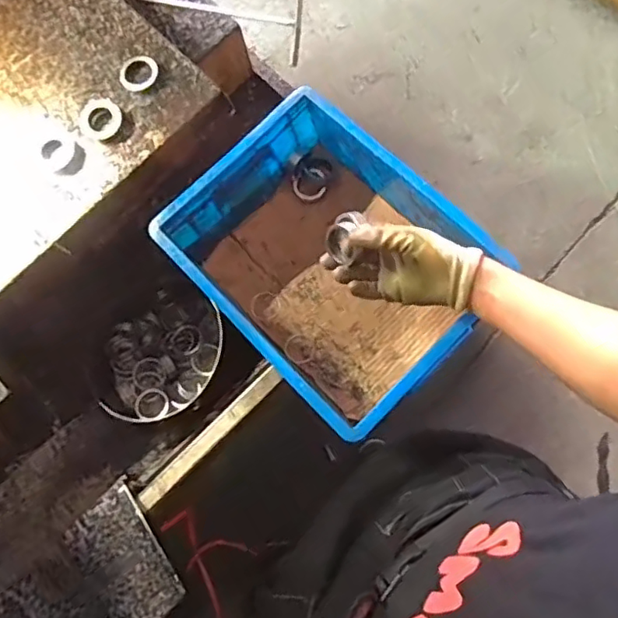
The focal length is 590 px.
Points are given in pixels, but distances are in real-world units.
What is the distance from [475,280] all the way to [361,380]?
22.6 centimetres

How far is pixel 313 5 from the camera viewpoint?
163.2cm

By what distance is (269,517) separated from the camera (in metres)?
1.622

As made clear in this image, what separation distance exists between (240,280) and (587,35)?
54.60 inches

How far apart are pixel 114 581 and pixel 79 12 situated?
2.246 ft

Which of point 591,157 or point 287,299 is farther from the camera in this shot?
point 591,157

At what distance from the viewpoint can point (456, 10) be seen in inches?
62.80

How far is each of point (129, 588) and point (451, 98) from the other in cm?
137.3

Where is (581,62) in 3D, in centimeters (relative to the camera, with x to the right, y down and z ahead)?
(76.7, -69.2, 156.5)

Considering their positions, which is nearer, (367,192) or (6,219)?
(6,219)

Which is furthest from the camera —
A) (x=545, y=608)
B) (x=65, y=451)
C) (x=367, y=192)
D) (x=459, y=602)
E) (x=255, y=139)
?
(x=65, y=451)

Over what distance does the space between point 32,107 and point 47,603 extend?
578 mm

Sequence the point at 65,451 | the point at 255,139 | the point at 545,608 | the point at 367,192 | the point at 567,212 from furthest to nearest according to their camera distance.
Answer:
the point at 567,212 > the point at 65,451 > the point at 367,192 > the point at 255,139 > the point at 545,608

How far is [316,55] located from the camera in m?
1.579

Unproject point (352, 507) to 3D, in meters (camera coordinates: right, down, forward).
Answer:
(0.052, 0.220, 0.678)

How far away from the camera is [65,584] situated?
71.5 centimetres

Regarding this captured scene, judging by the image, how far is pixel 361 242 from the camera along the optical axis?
573 millimetres

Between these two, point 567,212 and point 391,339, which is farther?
point 567,212

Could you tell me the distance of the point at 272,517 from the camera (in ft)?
5.328

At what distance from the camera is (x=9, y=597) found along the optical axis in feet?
2.385

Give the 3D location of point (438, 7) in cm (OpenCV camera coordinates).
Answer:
(37.3, -86.3, 160.5)

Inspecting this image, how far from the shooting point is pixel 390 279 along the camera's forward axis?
608 millimetres

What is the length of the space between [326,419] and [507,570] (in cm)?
26.1
